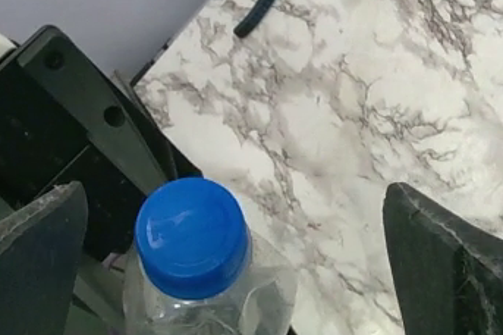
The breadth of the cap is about twenty-nine millimetres.
